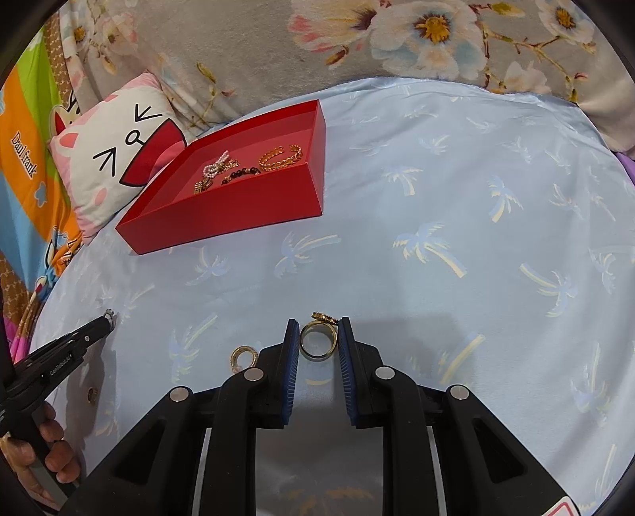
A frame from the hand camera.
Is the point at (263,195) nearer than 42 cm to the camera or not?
yes
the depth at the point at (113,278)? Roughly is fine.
I'd estimate 24 cm.
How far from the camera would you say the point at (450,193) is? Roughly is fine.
I'd say 18 cm.
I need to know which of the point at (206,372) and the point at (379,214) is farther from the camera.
The point at (379,214) lies farther out.
